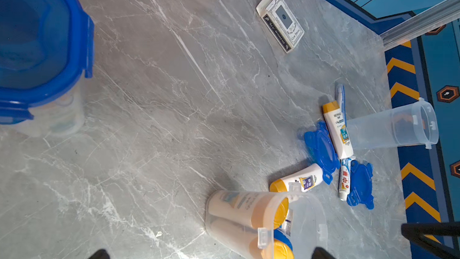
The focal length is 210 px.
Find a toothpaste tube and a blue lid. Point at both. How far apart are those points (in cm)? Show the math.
Toothpaste tube: at (345, 162), depth ≈ 46.3 cm
Blue lid: at (319, 143), depth ≈ 42.2 cm
Difference across the image ≈ 9.1 cm
Depth difference = 46.3 − 42.2 = 4.1 cm
Total distance = √(difference across the image² + depth difference²) = √(9.1² + 4.1²) = 10.0 cm
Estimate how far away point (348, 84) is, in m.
0.54
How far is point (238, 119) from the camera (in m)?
0.35
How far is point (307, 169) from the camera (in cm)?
37.8
